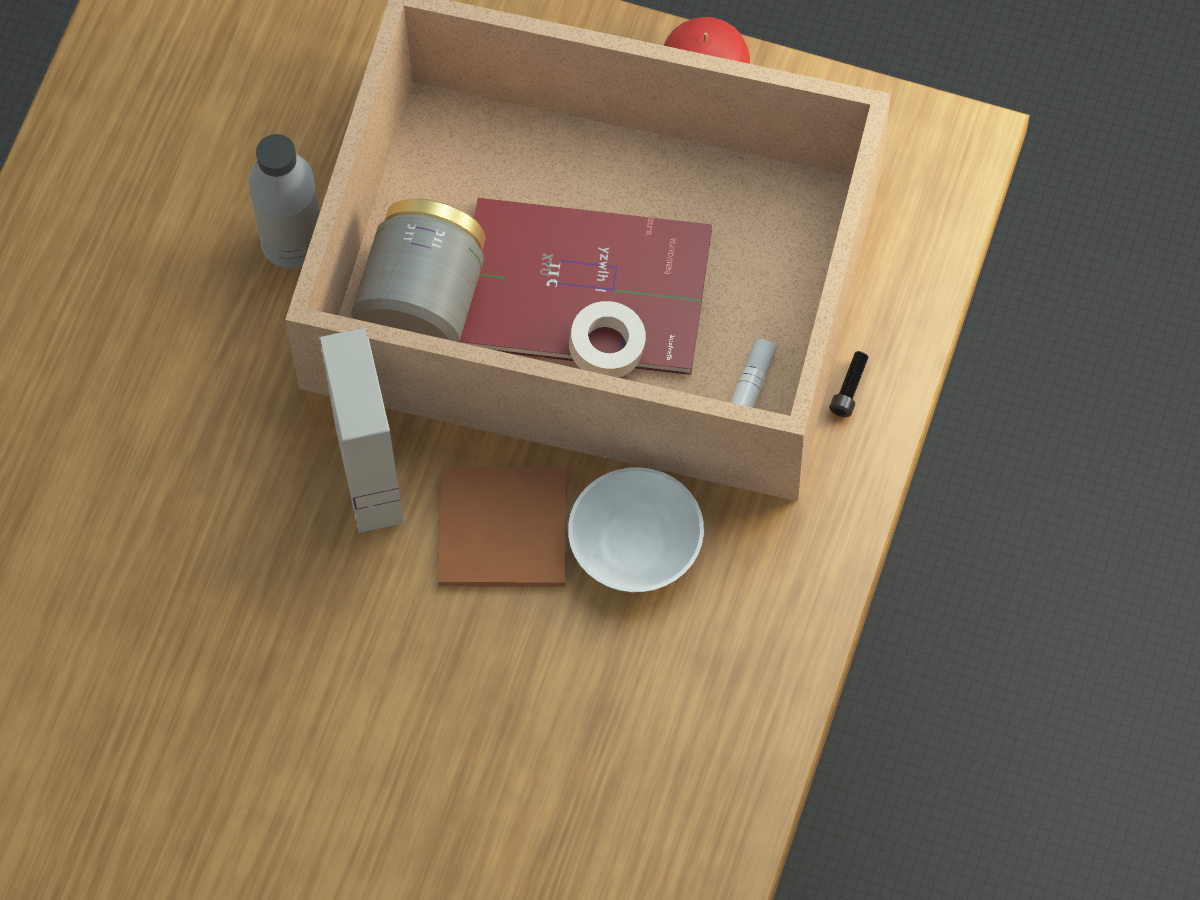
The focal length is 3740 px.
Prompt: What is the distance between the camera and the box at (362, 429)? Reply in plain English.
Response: Depth: 2.72 m.

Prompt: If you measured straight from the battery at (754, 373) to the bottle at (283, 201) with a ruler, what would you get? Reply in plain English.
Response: About 0.39 m.

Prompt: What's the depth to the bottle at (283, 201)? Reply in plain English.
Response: It's roughly 2.87 m from the lens.

